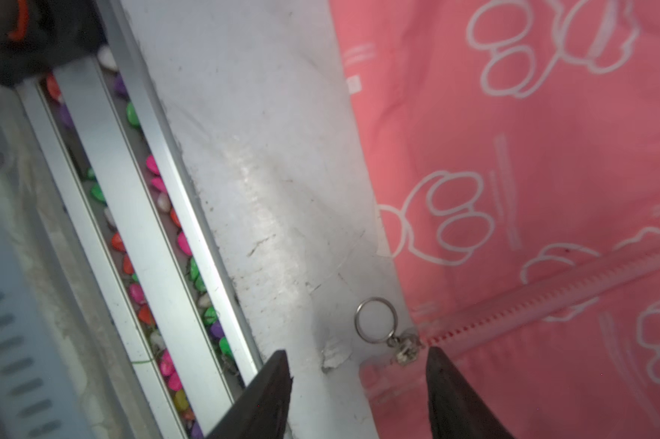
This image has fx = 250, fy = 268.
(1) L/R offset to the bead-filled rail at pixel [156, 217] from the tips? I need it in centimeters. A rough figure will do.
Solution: 9 centimeters left, more or less.
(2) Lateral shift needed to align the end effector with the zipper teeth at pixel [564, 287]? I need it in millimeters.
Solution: Close to 101 millimeters right.
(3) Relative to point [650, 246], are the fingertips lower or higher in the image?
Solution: The fingertips are lower in the image.
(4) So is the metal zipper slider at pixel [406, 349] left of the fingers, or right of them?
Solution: Right, that's it.
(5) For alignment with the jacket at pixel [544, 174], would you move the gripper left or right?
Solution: Right, no doubt.
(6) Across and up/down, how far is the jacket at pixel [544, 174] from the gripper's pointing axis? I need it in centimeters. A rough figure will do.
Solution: It's 9 centimeters right and 5 centimeters up.
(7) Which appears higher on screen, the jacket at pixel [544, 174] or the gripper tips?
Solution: In the camera image, the jacket at pixel [544, 174] appears higher than the gripper tips.
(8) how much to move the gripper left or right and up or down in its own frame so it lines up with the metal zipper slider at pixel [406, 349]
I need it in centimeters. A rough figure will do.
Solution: Shift 2 centimeters right and 2 centimeters down.
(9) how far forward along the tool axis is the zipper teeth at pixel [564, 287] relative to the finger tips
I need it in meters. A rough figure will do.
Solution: 0.03 meters.
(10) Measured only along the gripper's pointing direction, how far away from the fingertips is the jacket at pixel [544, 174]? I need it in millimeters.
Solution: Around 51 millimeters to go.
